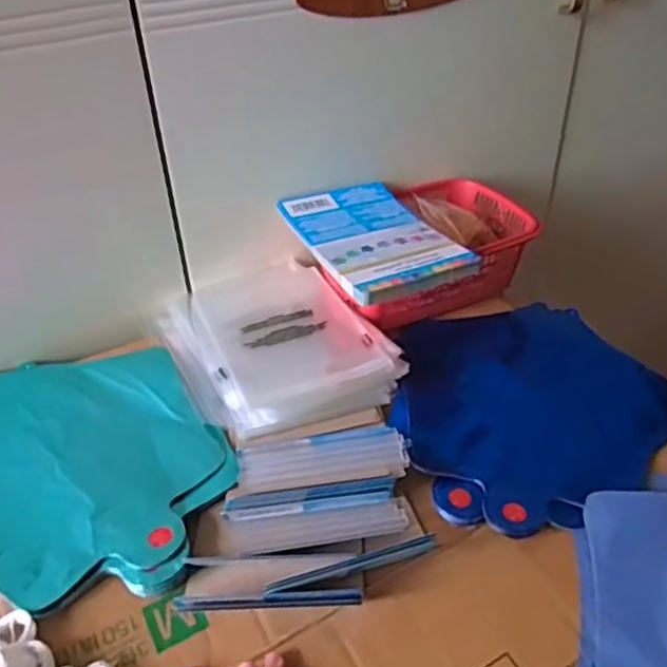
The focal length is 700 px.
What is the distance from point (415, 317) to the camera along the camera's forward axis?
26.09 inches

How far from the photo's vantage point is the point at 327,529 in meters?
0.488

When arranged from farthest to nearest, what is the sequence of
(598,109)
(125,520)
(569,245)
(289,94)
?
1. (569,245)
2. (598,109)
3. (289,94)
4. (125,520)

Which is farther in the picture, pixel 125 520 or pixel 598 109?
pixel 598 109

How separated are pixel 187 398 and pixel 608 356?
37.5 cm

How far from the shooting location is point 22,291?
69.6 centimetres

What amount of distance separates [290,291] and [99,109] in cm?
26.6

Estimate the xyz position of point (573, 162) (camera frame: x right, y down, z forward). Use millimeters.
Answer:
(550, -393, 1557)

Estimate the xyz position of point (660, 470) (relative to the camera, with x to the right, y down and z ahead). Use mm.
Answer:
(255, 106, 542)

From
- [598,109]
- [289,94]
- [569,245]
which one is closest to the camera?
[289,94]

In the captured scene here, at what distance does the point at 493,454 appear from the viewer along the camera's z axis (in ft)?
1.750

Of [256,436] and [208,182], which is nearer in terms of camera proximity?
[256,436]

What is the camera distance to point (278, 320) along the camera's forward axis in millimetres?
649

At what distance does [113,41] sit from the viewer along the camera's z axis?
686 mm

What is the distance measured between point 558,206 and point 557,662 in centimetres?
136.7

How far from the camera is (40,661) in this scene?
426 mm

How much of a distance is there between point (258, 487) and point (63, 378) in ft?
0.762

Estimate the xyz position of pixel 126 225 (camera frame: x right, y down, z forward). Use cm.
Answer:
(-21.5, -11.3, 72.8)

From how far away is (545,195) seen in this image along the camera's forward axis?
0.850 meters

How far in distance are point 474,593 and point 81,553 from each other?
26.2 centimetres

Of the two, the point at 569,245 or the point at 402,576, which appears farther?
the point at 569,245

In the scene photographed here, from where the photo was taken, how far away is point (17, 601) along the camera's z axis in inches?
18.10

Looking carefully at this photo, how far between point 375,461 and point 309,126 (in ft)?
1.395
